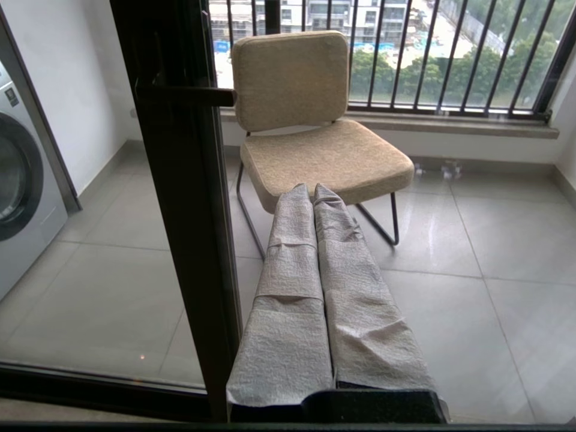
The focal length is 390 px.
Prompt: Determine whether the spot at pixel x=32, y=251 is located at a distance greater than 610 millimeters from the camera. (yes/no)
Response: yes

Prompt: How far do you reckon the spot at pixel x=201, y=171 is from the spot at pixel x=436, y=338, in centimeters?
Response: about 116.9 centimeters

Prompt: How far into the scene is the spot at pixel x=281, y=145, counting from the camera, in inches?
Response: about 65.8 inches

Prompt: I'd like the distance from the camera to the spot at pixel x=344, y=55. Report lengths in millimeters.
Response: about 1707 millimeters

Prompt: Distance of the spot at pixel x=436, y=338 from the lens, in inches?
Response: about 54.7 inches

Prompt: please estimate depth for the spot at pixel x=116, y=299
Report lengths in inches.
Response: about 59.1 inches

